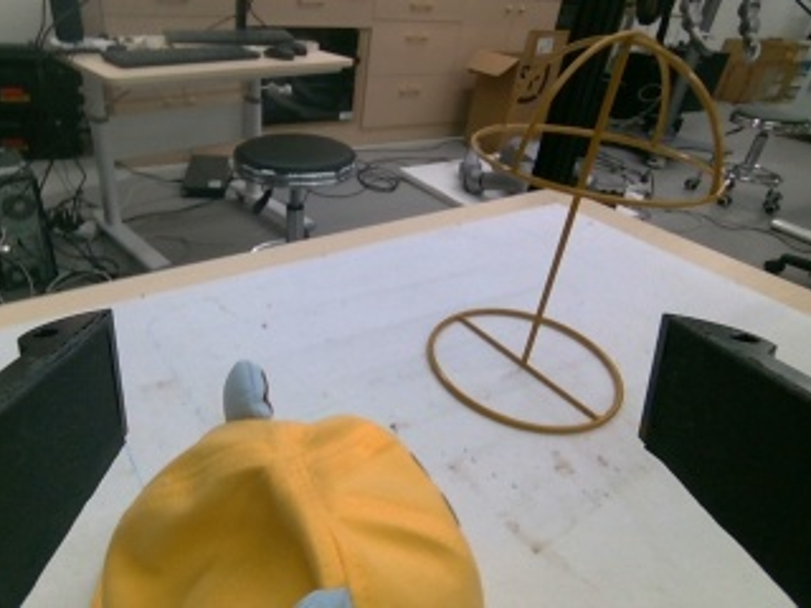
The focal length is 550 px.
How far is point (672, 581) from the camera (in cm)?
30.7
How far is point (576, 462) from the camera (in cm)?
37.8
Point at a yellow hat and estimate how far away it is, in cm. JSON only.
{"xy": [295, 507], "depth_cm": 18.3}
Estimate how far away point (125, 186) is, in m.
2.391
